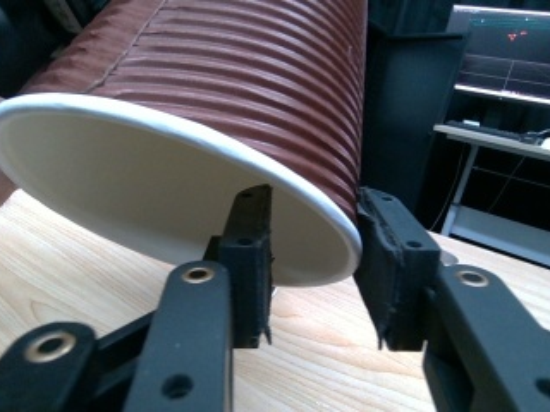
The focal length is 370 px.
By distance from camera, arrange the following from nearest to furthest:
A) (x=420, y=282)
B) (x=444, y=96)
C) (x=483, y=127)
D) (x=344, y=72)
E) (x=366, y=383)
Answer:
(x=420, y=282), (x=344, y=72), (x=366, y=383), (x=444, y=96), (x=483, y=127)

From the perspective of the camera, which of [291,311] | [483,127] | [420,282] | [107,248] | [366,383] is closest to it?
[420,282]

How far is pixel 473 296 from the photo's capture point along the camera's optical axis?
2.54 inches

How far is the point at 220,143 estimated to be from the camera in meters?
0.07

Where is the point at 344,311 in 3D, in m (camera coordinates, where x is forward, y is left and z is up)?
(0.321, -0.060, -0.091)

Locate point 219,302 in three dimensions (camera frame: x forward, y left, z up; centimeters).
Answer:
(6.3, 0.9, -1.6)

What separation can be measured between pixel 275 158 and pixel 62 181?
70 millimetres

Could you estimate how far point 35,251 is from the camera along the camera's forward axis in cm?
33.6

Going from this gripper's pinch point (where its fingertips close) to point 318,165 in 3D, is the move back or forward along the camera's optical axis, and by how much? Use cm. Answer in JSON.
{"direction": "back", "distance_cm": 2.7}

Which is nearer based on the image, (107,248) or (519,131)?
(107,248)

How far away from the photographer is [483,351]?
53 millimetres

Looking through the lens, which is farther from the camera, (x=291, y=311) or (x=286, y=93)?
(x=291, y=311)

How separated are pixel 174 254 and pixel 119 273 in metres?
0.18

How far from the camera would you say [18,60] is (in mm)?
154

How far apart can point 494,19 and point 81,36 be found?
1.93 m

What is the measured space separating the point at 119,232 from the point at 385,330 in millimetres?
114

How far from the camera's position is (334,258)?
0.11m

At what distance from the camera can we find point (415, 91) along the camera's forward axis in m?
1.62

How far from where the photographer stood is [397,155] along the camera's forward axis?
168.5cm

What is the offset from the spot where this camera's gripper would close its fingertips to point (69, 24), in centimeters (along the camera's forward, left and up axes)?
(3.8, 9.4, 7.9)

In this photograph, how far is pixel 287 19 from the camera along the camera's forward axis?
9.2 centimetres

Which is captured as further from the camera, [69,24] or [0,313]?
[0,313]

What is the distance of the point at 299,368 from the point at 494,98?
176.9 centimetres

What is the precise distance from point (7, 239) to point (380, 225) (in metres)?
0.38

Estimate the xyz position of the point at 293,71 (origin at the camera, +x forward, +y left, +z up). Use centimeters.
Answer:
(8.7, -0.4, 3.1)

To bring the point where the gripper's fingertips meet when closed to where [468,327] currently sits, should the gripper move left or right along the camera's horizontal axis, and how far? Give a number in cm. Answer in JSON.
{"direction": "right", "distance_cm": 1.9}

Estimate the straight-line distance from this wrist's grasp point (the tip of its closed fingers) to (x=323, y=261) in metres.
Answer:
0.01
